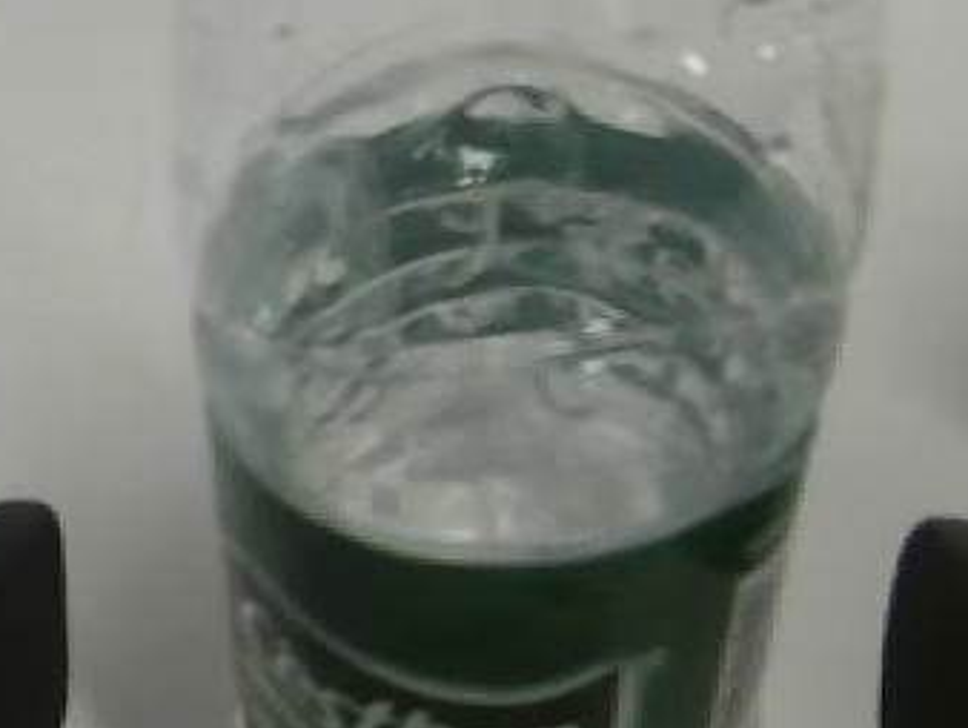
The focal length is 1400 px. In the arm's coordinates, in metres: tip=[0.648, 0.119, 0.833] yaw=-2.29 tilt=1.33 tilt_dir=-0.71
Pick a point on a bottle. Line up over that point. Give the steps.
Bottle: pixel (459, 654)
Where the gripper would land: (490, 577)
Offset right in the image ≈ -0.003 m
Offset up in the image ≈ -0.009 m
Image right, in the arm's axes = (cos(yaw), sin(yaw)) = (cos(-2.29), sin(-2.29)) = (-0.659, -0.752)
Image up, in the arm's axes = (-sin(yaw), cos(yaw)) = (0.752, -0.659)
Move = offset right · image right + offset up · image up = -0.003 · (-0.659, -0.752) + (-0.009) · (0.752, -0.659) = (-0.005, 0.008) m
New position = tip + move = (0.648, 0.119) + (-0.005, 0.008) = (0.643, 0.127) m
Length of the move = √((-0.005)² + 0.008²) = 0.009 m
Lined up already (within 0.02 m)? 0.009 < 0.02, so yes
